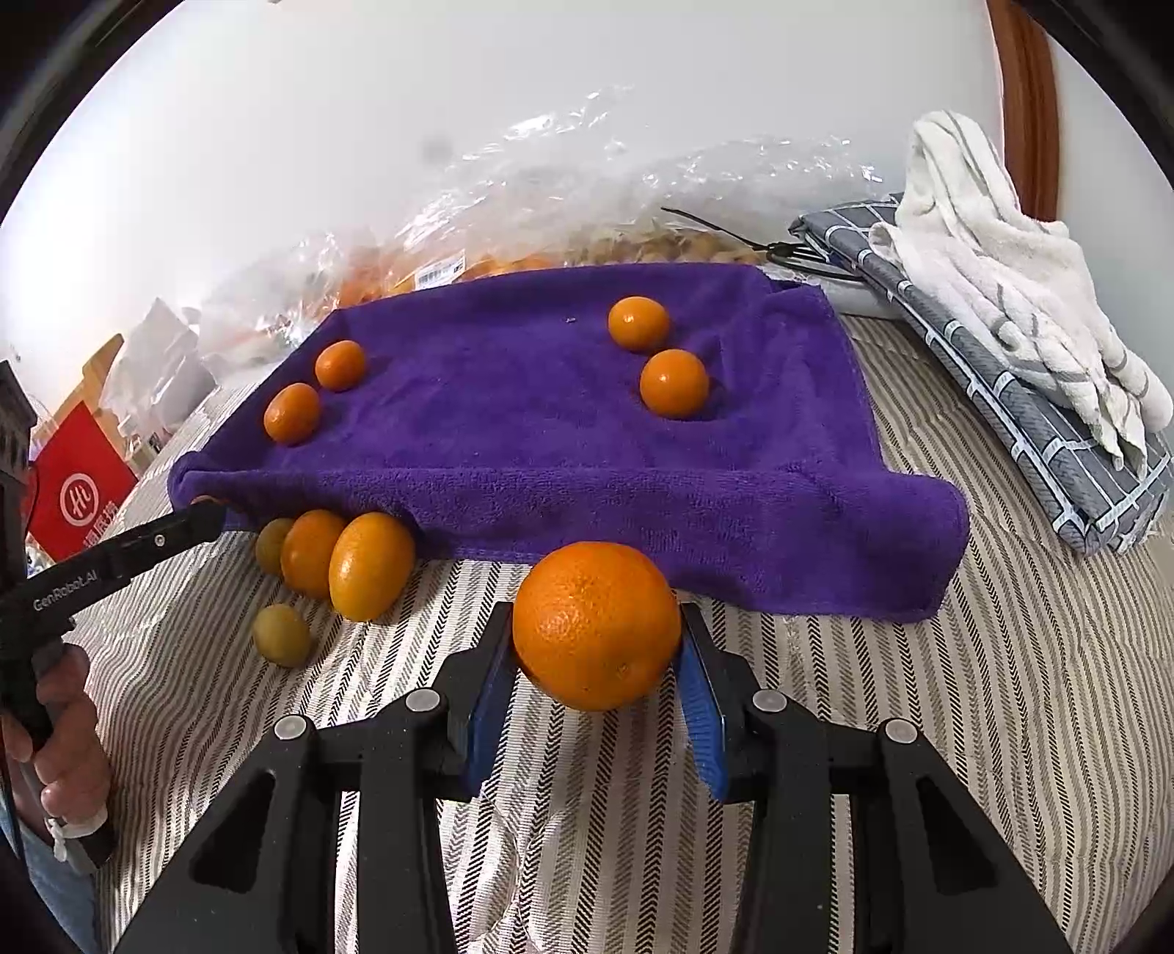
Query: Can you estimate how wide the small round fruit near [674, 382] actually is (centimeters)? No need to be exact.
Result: About 3 centimeters.
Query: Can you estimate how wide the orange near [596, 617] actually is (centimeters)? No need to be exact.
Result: About 4 centimeters.
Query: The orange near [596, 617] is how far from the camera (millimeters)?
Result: Depth: 95 millimeters.
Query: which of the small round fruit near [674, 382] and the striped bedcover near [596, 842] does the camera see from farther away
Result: The small round fruit.
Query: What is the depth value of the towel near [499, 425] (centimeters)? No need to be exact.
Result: I'd say 22 centimeters.
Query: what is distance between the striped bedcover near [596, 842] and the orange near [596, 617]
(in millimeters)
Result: Around 65 millimeters, point to point.
